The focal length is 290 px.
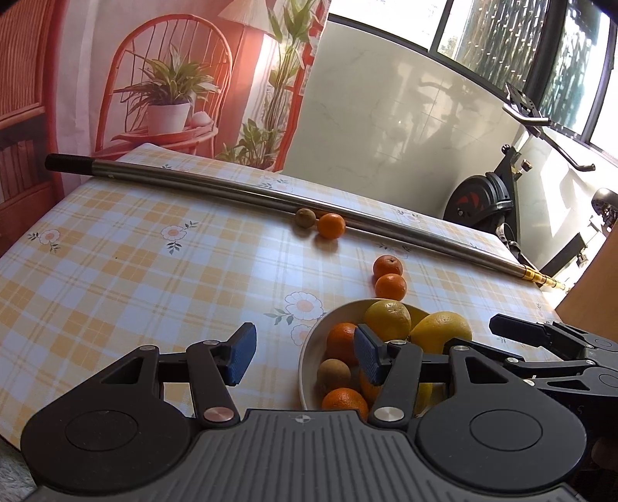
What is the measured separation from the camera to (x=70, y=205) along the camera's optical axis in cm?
30.0

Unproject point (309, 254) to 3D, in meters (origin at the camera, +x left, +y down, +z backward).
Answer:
(-0.008, -0.009, -0.360)

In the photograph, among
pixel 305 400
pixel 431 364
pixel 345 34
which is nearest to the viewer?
pixel 431 364

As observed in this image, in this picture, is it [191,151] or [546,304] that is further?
[191,151]

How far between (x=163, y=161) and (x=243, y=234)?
266 millimetres

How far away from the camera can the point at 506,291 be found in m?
0.434

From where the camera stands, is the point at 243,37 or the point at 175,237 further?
the point at 243,37

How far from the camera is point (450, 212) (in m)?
1.439

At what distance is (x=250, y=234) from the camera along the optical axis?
36.1 cm

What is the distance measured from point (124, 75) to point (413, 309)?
0.705m

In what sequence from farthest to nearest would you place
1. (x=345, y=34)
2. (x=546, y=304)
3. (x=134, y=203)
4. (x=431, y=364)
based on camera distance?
(x=345, y=34), (x=546, y=304), (x=134, y=203), (x=431, y=364)

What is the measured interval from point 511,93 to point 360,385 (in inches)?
56.25

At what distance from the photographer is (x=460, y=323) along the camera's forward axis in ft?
0.790

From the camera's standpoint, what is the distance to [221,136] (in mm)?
866

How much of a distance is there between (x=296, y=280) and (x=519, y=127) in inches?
70.43

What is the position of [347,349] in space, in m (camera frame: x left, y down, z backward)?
(-0.034, 0.069, -0.219)

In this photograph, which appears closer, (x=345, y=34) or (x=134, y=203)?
(x=134, y=203)

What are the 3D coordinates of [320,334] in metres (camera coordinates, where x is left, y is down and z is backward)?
(-0.014, 0.061, -0.237)

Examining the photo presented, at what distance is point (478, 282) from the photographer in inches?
16.84

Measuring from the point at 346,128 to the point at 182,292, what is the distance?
1.341 metres

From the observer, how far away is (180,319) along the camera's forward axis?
0.768 ft

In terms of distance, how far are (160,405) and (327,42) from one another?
148.3 cm

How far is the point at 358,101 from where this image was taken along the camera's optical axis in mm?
1265
